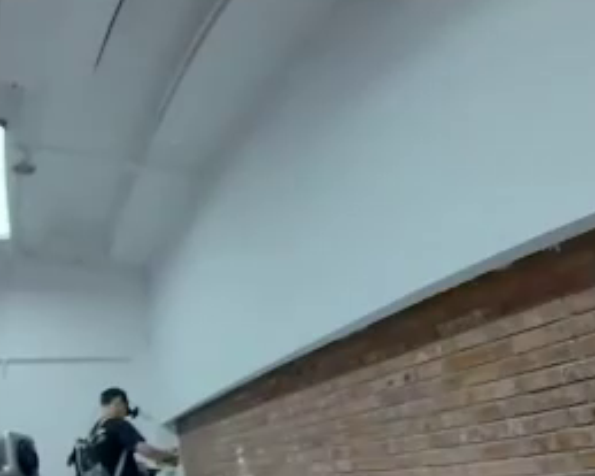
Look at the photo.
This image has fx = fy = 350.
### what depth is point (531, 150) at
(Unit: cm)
78.6 centimetres

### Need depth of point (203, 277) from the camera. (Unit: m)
2.527 metres

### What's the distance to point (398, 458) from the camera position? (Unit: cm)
100.6 centimetres

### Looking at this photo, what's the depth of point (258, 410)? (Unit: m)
1.886 metres

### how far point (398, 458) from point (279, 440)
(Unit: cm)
85.5 centimetres

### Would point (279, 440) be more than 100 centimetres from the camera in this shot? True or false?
true

